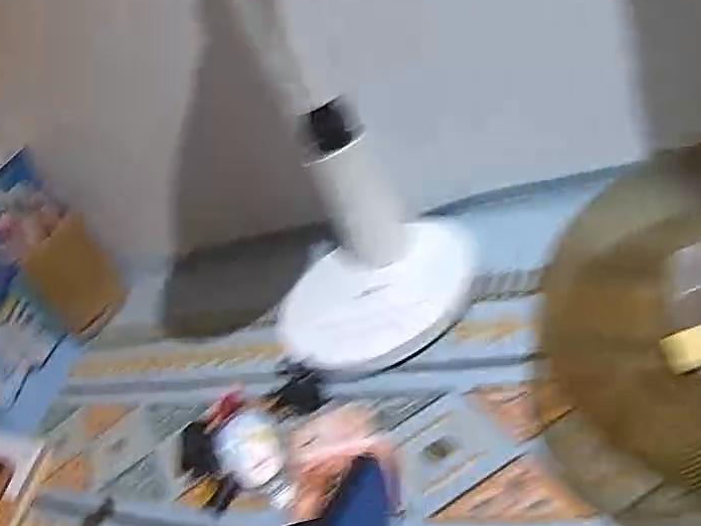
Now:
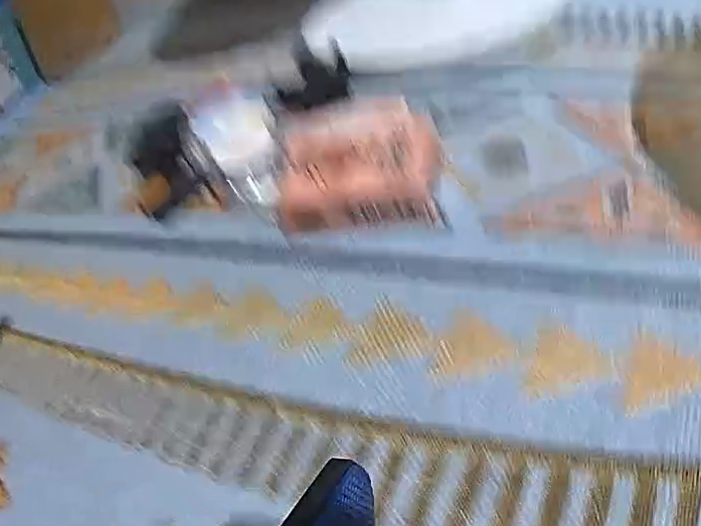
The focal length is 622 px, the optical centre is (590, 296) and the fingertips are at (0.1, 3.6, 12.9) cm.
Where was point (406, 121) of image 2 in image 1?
[368, 429]
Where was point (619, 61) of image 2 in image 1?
[514, 345]
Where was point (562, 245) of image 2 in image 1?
out of view
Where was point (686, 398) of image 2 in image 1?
out of view
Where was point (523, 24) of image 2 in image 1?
[443, 302]
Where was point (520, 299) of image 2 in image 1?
out of view
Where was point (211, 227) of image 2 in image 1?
[246, 518]
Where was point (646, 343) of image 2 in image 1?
out of view
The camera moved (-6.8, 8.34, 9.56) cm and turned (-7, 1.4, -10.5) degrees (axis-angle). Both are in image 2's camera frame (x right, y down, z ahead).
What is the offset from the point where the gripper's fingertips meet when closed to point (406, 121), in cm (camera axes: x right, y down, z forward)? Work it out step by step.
Same point in image 1: (368, 429)
Lens distortion: too large to triangulate
Depth by eye ≈ 22.4 cm
Right of the camera ≈ -7.0 cm
Down from the camera ≈ -6.7 cm
Offset = (right, down, depth) - fingertips = (-7.0, -6.7, 22.4) - (0.1, 3.6, 12.9) = (-7.1, -10.3, 9.5) cm
Is that point where the fingertips would close? no
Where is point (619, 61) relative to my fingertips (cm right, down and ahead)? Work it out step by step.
Same point in image 1: (514, 345)
Lens distortion: small
Corrected for the turn = (514, 345) rotated by (7, -1.4, 10.5) degrees = (498, 253)
Disparity in y = 253 - 61 = 192 px
Pixels from centre = 253 - 296 = -43 px
Depth = (focal length · move down - pixels from centre · move ahead) / disparity = (622 · 8.34 - (-43) · 9.56) / 192 = (5187.48 - (-411.08)) / 192 = 5598.56 / 192 = 29.2 cm
Right of the camera ≈ 1.4 cm
Down from the camera ≈ -11.6 cm
Offset = (right, down, depth) - fingertips = (1.4, -11.6, 29.2) - (0.1, 3.6, 12.9) = (1.3, -15.2, 16.3) cm
Is that point where the fingertips would close? no
